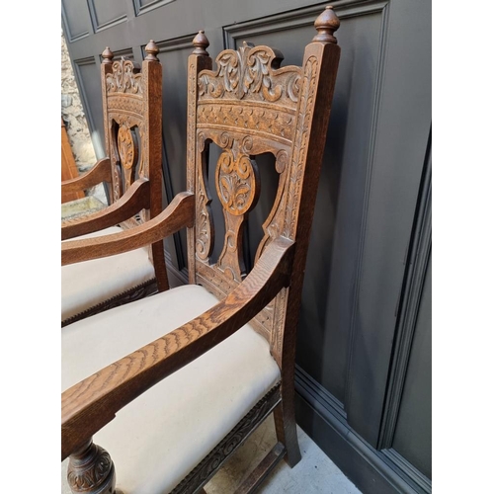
As the crow flies, the carved arm support at pixel (170,350) to the pierced carved scrollwork at pixel (236,202) is 371 mm.
The photo places the carved arm support at pixel (170,350) at a depth of 648 mm.
The width of the carved arm support at pixel (170,350) is 53 mm.
The estimated depth of the pierced carved scrollwork at pixel (236,202) from the camera is 906 mm.
At its longest, the pierced carved scrollwork at pixel (236,202) measures roughly 300 mm.
